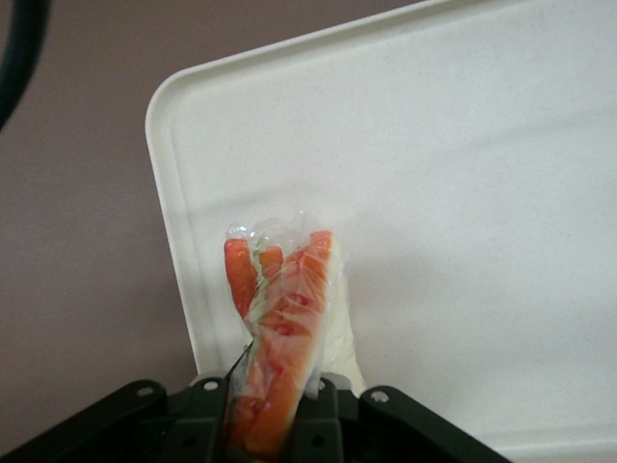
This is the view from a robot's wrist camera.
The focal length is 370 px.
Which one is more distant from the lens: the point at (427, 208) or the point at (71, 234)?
The point at (71, 234)
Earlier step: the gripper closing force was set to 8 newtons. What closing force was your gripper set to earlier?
It was set to 8 newtons.
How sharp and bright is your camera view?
Slightly soft and rather dim.
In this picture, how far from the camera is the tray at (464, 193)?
21.3cm
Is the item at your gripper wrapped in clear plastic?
Yes, it has clear plastic wrapping around it.
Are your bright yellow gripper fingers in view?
The gripper is black, not yellow.
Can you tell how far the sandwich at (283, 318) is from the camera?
13.7cm
